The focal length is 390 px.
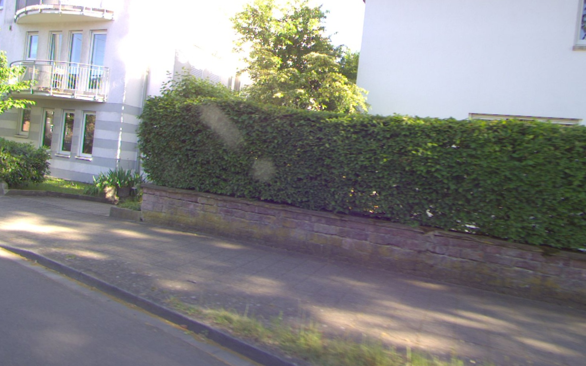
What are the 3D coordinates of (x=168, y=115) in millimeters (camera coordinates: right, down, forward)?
(-2226, -1179, 7142)

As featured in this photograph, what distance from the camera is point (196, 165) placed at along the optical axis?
6984 millimetres

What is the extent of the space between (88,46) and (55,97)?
2.09 meters

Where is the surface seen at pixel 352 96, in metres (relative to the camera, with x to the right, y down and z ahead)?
(1.39, -1.95, 9.06)

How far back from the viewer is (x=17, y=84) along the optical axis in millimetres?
13798

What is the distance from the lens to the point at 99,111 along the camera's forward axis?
13787mm

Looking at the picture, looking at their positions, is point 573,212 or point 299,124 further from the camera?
point 299,124

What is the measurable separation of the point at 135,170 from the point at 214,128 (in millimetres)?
8533

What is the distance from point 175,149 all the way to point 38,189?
18.0ft

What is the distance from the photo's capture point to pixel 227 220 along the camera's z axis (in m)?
6.76

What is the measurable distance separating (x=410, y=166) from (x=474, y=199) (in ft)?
3.08

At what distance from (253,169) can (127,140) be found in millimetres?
8831

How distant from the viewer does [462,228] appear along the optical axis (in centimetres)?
626

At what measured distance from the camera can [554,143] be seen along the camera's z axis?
4841 millimetres

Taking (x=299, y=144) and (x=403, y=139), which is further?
(x=299, y=144)

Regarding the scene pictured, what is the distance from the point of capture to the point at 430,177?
5.35 metres

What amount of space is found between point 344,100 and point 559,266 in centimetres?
643

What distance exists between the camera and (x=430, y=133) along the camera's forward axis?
18.1 ft

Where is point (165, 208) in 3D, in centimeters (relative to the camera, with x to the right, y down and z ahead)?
(-231, 44, 730)

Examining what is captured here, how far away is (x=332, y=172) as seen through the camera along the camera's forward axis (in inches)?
234

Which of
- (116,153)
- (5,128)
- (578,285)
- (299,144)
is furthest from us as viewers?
(5,128)

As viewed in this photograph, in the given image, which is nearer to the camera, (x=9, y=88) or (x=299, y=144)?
(x=299, y=144)

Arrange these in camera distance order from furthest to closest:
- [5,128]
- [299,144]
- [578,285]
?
[5,128] → [299,144] → [578,285]
